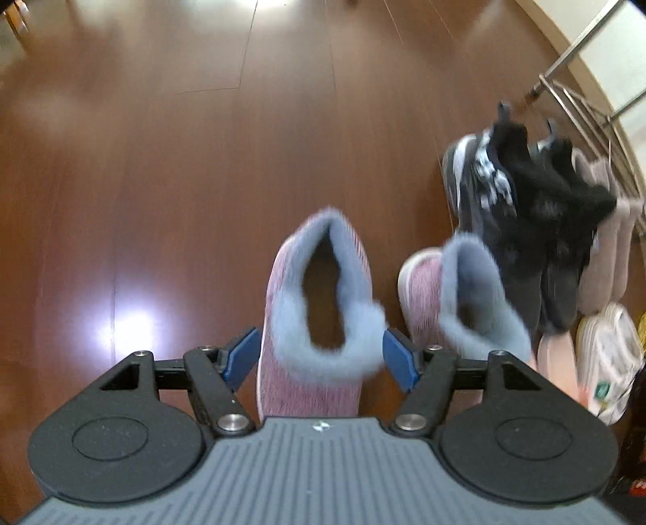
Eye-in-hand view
- Depth estimate for pixel column 129, row 278, please. Measure in centimeters. Round it.
- 29 cm.
- Pixel column 268, row 71 — depth (centimeters)? Round it.
- 37 cm.
- Is pixel column 314, row 55 nearer to the point the photo was taken from than pixel column 124, row 335? Return a boolean.
- False
- does the camera sit more than 100 cm from pixel column 386, row 29
Return a boolean.
- False
